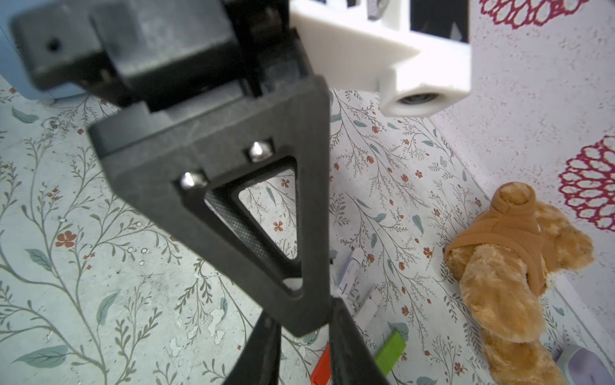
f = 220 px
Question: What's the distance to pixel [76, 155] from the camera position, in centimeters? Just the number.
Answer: 24.6

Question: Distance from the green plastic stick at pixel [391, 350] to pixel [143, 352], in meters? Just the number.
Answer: 0.268

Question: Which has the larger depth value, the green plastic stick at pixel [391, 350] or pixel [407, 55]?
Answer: green plastic stick at pixel [391, 350]

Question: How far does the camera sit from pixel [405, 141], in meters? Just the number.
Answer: 0.446

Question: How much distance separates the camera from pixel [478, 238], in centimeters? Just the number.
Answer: 30.7

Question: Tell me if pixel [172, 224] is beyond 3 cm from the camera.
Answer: yes

